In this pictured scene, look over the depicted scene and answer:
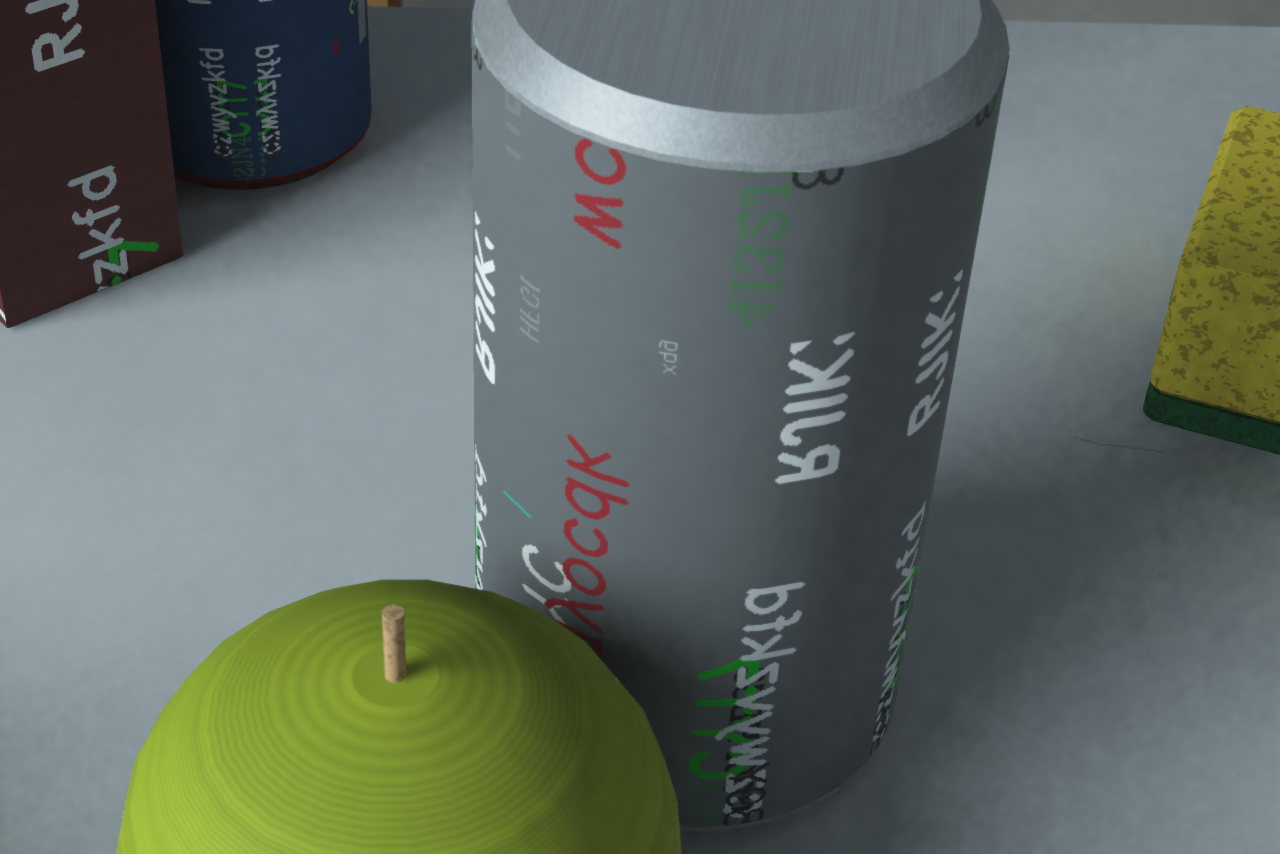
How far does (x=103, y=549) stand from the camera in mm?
355

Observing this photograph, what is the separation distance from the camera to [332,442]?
37.9 centimetres

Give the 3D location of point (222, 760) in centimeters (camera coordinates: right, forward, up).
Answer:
(-4.8, 24.3, -3.8)

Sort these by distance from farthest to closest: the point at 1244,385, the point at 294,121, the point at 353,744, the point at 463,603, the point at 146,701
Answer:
the point at 294,121 > the point at 1244,385 > the point at 146,701 > the point at 463,603 > the point at 353,744

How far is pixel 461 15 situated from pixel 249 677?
11.02 inches

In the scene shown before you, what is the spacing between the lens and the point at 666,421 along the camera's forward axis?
0.857ft

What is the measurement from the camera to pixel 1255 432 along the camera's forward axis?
386 millimetres

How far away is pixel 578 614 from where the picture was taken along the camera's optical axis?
0.945 ft

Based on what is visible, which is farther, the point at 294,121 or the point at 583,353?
the point at 294,121

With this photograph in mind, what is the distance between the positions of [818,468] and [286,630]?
6.9cm

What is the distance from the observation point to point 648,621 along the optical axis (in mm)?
283

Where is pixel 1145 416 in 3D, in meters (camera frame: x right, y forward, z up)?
(0.094, 0.395, 0.002)

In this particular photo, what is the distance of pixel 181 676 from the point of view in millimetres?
334

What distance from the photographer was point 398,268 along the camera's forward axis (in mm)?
421

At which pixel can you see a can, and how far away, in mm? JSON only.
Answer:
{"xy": [725, 353], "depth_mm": 253}

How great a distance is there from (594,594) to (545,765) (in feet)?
0.142

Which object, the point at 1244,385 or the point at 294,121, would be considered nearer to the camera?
the point at 1244,385

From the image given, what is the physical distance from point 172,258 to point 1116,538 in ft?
0.619
